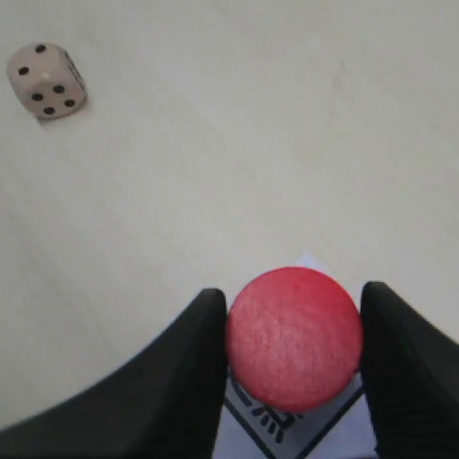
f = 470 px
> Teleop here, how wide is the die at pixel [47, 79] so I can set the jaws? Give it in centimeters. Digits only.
3.4
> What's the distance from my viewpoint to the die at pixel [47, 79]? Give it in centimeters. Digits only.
24.8
